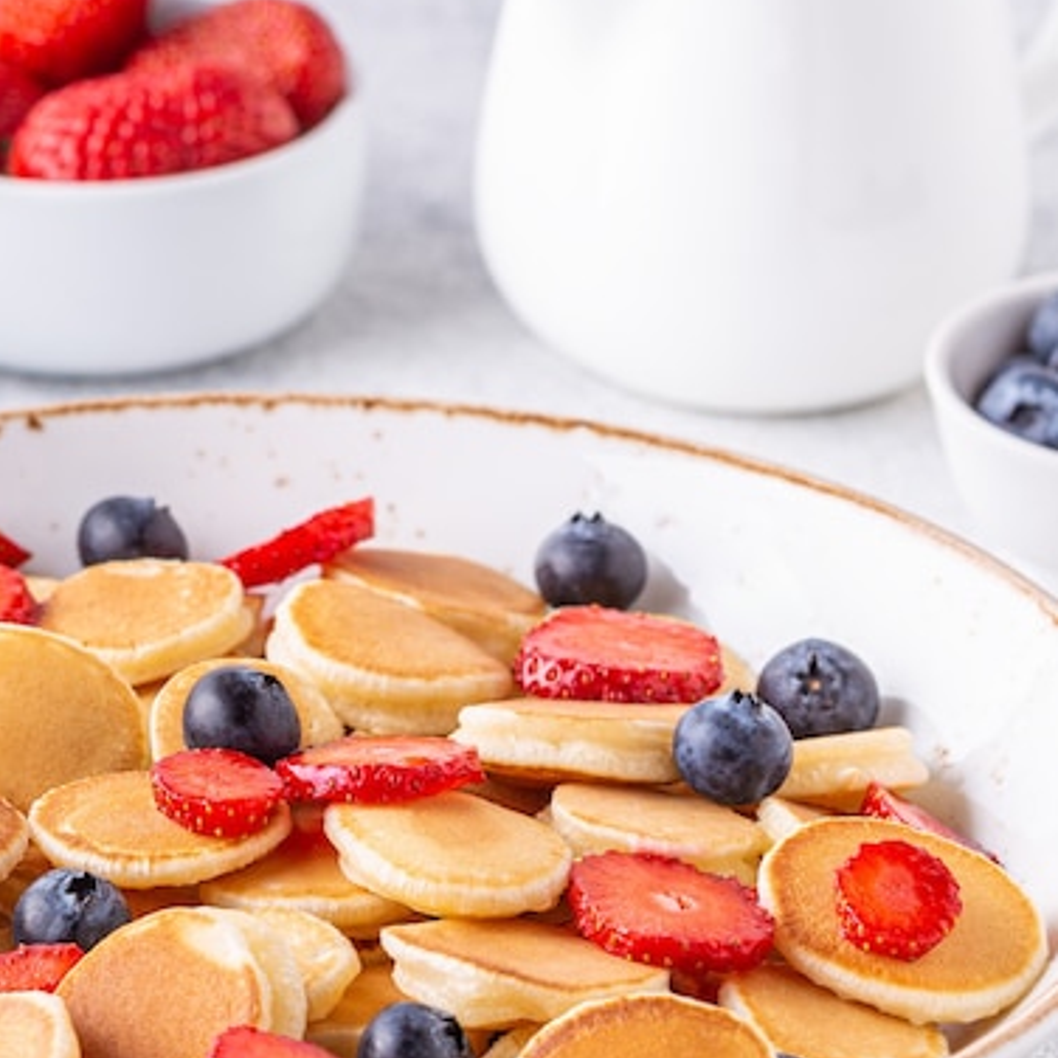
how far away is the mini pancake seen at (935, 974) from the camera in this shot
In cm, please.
Roughly 51.4 cm
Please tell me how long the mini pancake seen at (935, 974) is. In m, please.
Roughly 0.039 m
